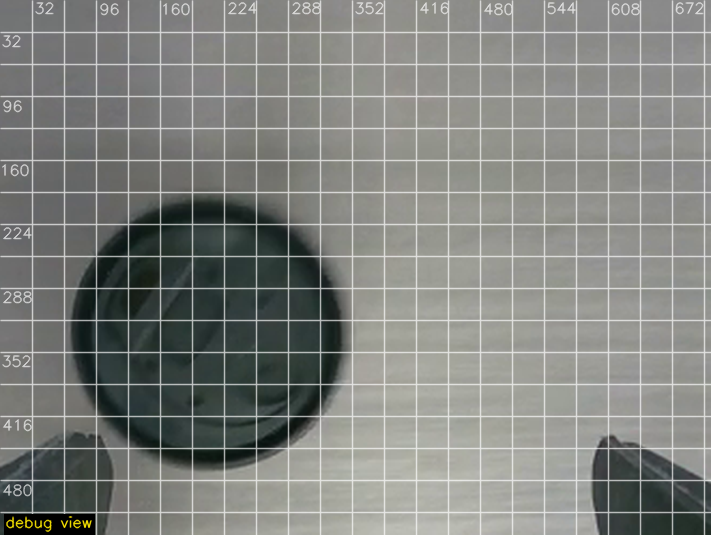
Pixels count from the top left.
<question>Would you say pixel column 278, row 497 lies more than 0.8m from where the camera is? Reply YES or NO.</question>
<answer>NO</answer>
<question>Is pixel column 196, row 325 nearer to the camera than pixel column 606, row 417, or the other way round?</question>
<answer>pixel column 196, row 325</answer>
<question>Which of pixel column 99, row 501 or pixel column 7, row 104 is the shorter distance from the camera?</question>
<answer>pixel column 99, row 501</answer>
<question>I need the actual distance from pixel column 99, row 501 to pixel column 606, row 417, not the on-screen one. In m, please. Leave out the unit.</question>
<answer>0.289</answer>
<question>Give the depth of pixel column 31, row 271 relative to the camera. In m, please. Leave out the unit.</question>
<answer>0.357</answer>
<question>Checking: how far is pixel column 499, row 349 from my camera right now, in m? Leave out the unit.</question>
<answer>0.378</answer>
